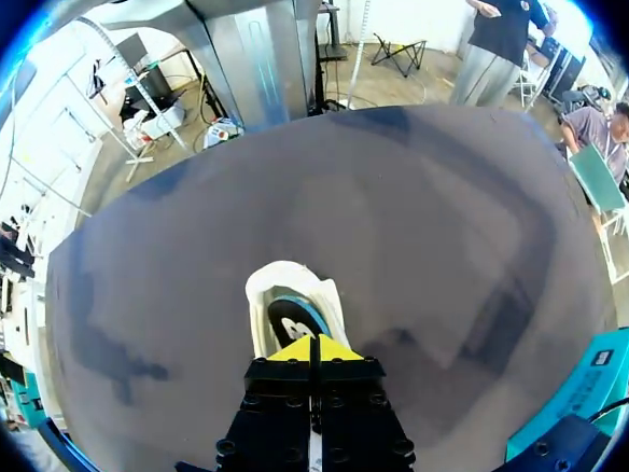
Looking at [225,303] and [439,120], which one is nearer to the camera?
[225,303]

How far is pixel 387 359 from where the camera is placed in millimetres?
227

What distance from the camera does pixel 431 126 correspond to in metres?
0.362

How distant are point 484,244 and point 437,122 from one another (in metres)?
0.259

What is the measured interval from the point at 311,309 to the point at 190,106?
242.1 centimetres

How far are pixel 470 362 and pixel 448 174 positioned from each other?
286 mm

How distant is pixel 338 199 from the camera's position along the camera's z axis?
31.0cm

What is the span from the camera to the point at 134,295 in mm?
278

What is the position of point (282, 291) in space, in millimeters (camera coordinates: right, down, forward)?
(-24, 41, 164)

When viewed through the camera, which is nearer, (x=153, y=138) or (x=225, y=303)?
(x=225, y=303)

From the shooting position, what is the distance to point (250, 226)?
30.5cm

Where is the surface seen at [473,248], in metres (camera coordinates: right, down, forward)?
(0.226, 0.015, 0.268)

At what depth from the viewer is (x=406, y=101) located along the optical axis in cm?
151.6

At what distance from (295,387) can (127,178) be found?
2.210 meters

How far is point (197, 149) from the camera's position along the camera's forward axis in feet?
4.667

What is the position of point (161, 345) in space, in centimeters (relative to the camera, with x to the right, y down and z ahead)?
(-22.4, 15.5, 24.7)

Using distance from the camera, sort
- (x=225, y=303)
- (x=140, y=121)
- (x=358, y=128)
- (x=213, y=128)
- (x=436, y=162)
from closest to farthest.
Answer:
(x=225, y=303) → (x=436, y=162) → (x=358, y=128) → (x=213, y=128) → (x=140, y=121)

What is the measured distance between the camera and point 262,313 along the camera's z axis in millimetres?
172

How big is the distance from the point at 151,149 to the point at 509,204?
2342 mm

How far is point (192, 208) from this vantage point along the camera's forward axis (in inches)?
12.88

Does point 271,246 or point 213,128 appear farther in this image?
point 213,128

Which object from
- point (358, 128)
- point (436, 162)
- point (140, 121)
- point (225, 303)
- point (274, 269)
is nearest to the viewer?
point (274, 269)
